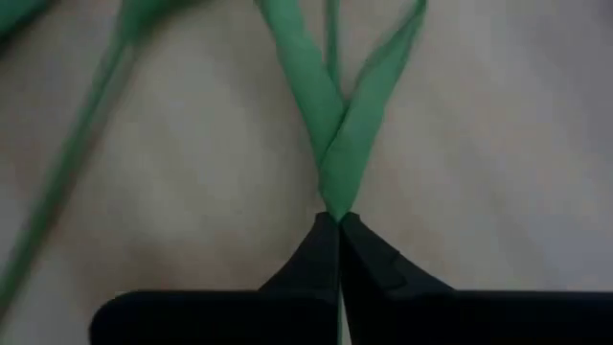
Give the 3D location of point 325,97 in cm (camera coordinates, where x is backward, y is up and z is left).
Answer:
(-13.0, 3.2, -0.6)

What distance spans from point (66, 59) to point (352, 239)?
0.131m

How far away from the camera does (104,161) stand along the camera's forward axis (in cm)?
11.8

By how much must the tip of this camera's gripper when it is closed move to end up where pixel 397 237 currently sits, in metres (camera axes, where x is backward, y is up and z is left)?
(-0.017, -0.007, -0.025)

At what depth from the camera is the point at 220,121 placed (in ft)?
0.409

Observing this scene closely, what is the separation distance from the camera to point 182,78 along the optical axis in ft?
0.412

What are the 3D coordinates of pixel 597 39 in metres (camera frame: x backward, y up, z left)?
(-0.149, 0.065, -0.139)

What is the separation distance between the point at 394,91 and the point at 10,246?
0.521 feet

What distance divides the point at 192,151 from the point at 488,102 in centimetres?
13.0

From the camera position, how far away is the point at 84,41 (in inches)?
4.86

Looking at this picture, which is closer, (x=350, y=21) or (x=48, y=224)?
(x=48, y=224)

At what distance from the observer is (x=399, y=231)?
0.415ft

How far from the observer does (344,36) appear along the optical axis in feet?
0.444

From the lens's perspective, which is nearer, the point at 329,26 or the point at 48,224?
the point at 48,224

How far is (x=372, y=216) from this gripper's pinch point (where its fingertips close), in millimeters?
22

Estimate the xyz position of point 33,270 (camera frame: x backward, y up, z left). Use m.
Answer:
(-0.110, -0.035, 0.100)

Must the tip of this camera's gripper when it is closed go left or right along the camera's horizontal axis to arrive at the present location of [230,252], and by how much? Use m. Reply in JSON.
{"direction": "left", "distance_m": 0.041}

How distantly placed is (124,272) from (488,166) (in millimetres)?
153

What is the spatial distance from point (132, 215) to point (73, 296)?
3.5 cm

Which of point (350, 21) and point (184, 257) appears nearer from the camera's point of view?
point (184, 257)

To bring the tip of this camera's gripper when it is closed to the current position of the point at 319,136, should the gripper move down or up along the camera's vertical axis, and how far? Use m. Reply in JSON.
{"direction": "up", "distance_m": 0.034}

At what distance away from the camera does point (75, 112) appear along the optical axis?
11.9 centimetres

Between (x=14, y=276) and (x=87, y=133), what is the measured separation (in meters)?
0.056

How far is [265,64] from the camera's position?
0.427 ft

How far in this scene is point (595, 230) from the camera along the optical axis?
0.136 meters
